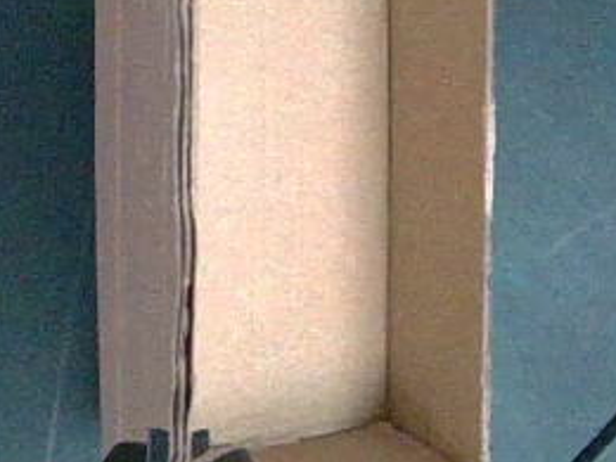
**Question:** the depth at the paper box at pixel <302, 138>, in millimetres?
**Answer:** 260 millimetres

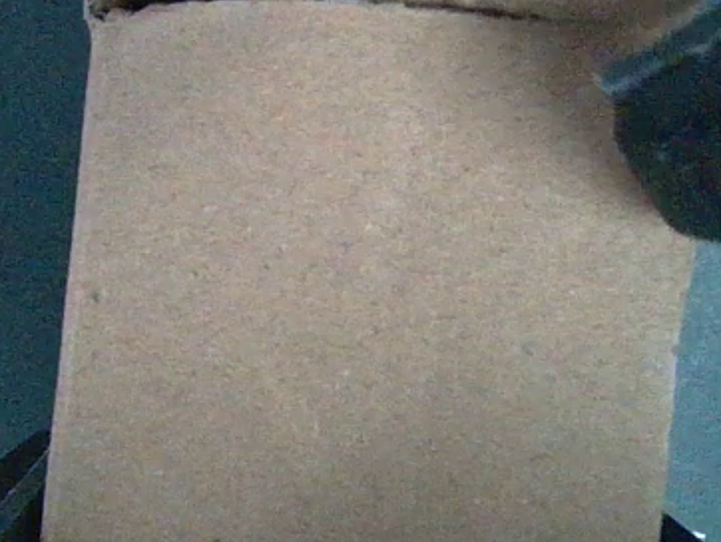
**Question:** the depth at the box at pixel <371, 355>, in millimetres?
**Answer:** 69 millimetres

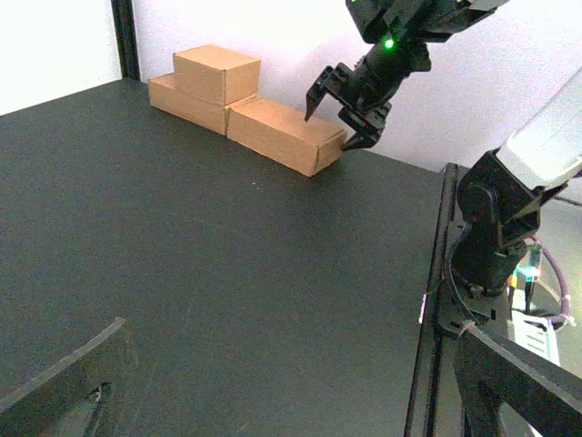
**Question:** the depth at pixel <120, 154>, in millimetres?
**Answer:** 535 millimetres

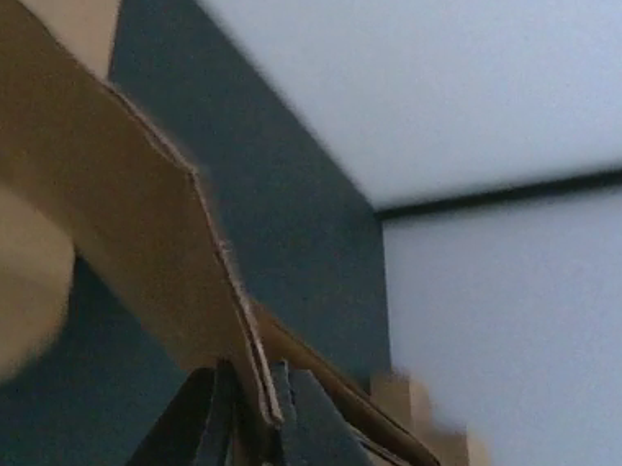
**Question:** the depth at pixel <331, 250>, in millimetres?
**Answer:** 780 millimetres

